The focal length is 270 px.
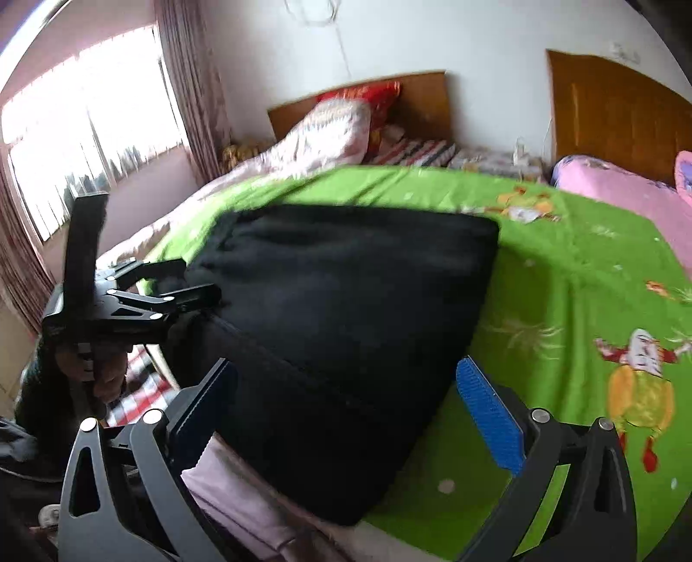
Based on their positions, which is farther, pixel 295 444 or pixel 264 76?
pixel 264 76

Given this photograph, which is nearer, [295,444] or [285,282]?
[295,444]

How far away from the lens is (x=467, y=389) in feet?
0.310

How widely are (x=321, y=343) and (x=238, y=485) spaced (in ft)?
0.408

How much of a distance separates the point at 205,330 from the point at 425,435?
6.48 inches

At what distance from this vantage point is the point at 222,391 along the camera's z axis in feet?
0.295

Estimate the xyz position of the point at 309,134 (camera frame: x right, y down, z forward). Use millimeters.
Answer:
(-215, -878, 1350)

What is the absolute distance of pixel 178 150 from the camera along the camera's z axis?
1.759 metres

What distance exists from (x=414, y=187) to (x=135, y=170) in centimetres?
226.0

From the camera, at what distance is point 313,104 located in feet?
5.269

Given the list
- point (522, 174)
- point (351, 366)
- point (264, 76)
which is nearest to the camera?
point (351, 366)

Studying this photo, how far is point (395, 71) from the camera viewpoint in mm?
1215

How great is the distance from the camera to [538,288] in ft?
0.698

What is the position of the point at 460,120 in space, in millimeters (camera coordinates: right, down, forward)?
(665, -976, 1236)

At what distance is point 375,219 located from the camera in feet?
0.832

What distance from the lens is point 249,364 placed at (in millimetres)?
137

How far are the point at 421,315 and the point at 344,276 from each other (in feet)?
0.209
